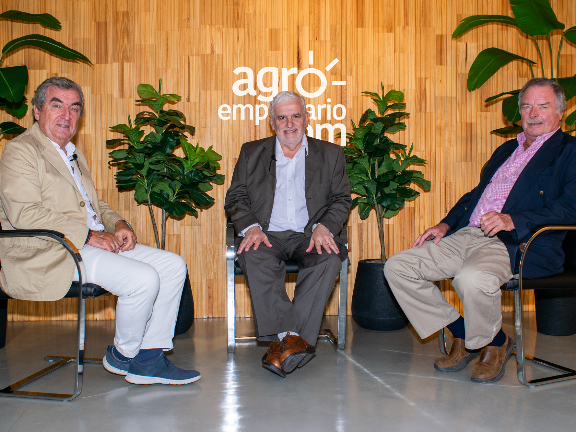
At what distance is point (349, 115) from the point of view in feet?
11.8

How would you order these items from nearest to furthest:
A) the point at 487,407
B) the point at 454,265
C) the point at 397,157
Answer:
1. the point at 487,407
2. the point at 454,265
3. the point at 397,157

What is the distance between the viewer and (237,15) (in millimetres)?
3492

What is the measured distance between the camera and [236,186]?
2889 mm

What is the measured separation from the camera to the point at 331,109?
359 centimetres

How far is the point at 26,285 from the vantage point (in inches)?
81.5

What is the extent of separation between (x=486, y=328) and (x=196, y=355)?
1.52 meters

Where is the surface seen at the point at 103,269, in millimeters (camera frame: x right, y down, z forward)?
(-809, 235, 2128)

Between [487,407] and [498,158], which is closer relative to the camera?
[487,407]

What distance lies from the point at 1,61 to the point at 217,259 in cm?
188

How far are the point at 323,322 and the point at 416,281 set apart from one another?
112 centimetres

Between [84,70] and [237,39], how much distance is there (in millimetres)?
1112

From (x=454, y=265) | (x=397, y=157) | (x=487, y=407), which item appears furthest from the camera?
(x=397, y=157)

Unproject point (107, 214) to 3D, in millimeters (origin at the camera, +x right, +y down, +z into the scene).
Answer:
(-965, -10, 2592)

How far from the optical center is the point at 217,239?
141 inches

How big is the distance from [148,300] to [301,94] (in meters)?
2.02

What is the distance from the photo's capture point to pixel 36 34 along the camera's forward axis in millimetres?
2941

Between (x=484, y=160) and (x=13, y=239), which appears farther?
(x=484, y=160)

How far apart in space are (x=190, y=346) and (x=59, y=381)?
2.51 ft

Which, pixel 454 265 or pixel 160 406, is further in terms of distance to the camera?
pixel 454 265

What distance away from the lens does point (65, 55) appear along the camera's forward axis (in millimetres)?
3054

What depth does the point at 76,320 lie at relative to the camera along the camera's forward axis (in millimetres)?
3479

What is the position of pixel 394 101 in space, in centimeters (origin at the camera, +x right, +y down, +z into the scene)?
(79, -85, 362)
